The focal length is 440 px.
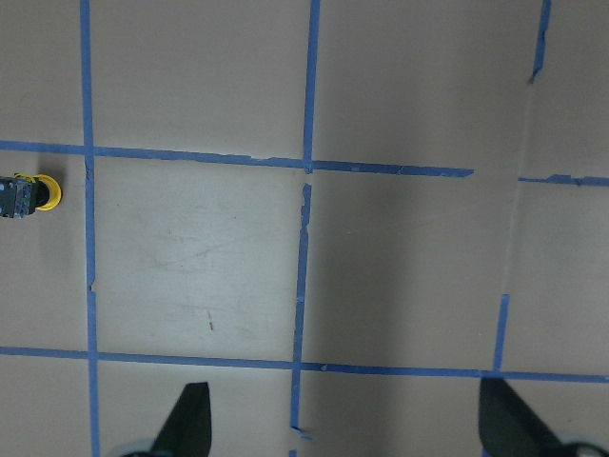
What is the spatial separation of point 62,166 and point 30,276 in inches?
5.26

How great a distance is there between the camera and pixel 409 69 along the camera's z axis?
47.5 centimetres

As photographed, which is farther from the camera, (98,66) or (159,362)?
(159,362)

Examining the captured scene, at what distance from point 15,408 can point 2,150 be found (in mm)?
307

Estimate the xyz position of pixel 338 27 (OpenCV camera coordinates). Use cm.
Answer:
(3.3, -21.5, 46.6)

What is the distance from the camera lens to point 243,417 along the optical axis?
538 mm

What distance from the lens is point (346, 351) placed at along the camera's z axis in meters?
0.53

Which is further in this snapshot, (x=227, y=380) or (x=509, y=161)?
(x=227, y=380)

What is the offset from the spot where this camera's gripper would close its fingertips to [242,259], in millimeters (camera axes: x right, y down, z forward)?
(-87, -24, 345)

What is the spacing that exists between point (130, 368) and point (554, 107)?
0.57m

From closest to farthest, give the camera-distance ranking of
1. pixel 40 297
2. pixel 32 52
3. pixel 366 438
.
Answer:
pixel 32 52, pixel 40 297, pixel 366 438

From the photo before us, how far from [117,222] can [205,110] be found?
0.522 feet

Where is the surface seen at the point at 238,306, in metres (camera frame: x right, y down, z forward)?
(-0.080, 0.088, 0.515)

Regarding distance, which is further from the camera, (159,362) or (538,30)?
(159,362)

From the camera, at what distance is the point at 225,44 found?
1.531ft

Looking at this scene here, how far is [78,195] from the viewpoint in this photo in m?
0.49

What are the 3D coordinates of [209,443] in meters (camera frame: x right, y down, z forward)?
(-0.032, 0.071, 0.146)

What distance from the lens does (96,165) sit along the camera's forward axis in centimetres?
48.5

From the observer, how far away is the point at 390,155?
0.49 metres

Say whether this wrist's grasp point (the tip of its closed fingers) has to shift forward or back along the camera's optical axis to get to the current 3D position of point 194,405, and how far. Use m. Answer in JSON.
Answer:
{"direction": "back", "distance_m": 0.032}

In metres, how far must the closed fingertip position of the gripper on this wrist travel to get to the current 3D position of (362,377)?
0.40

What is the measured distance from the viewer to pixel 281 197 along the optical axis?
495 mm

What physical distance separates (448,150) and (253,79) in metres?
0.23

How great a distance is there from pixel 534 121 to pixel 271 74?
0.960 feet

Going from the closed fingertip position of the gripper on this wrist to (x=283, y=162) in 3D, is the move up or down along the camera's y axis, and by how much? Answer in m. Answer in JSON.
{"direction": "up", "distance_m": 0.133}

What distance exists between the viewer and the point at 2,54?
1.522 feet

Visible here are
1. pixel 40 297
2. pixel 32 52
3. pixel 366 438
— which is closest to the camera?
pixel 32 52
